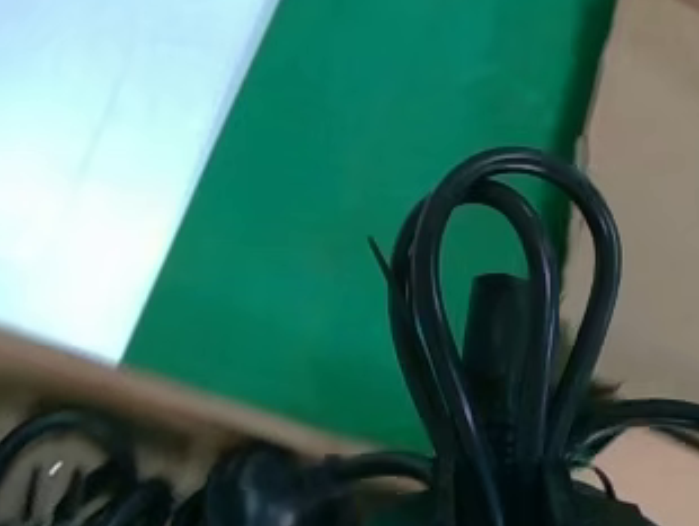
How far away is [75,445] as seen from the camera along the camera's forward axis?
314mm

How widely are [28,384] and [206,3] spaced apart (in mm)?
177

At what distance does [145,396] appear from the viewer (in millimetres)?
276

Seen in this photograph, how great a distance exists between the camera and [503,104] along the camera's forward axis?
0.40 meters

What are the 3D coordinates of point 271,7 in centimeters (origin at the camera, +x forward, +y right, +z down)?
(38.8, -3.4, -11.3)

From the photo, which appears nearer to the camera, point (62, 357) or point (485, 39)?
point (62, 357)

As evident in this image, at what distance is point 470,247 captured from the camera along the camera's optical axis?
381mm

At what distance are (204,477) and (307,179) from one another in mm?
125

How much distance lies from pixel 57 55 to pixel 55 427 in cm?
14.6

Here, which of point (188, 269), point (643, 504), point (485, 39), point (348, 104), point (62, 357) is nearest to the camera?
point (62, 357)

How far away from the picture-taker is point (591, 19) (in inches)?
17.07

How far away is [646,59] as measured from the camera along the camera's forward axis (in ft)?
1.42

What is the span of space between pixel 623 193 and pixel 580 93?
54 millimetres

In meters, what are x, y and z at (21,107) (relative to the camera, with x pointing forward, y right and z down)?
(0.348, -0.125, -0.060)

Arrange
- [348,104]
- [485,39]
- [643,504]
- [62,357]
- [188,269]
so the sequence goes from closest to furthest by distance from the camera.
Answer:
[62,357] < [643,504] < [188,269] < [348,104] < [485,39]

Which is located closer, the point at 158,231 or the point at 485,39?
the point at 158,231

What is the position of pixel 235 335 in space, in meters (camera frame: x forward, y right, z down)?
(0.345, -0.042, 0.026)

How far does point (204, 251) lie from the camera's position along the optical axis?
0.35 meters

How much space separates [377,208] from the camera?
14.69 inches

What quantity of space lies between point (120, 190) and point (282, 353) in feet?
0.29

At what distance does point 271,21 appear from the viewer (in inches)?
15.12

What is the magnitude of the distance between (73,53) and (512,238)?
0.651ft
